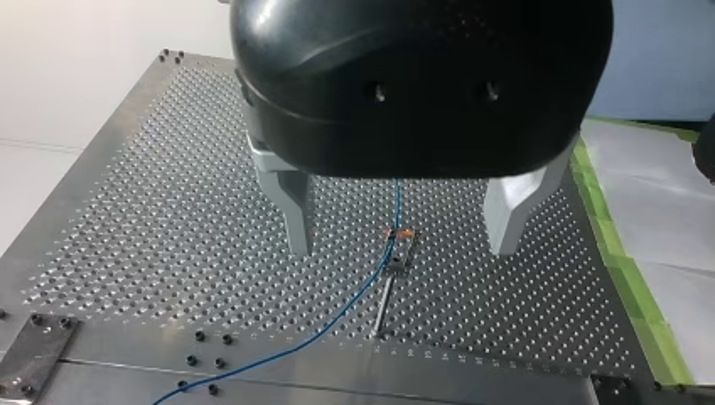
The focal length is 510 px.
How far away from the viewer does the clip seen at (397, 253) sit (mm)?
Estimated at 517 mm.
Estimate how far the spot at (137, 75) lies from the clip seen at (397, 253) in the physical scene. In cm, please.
About 137.5 cm, straight-line.
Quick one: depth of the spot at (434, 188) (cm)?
Roughly 82.9 cm from the viewpoint.
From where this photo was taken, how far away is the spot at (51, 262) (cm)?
The spot at (51, 262) sits about 61.4 cm away.
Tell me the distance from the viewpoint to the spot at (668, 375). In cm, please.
Somewhere near 61.5 cm.
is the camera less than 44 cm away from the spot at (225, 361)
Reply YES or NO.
NO
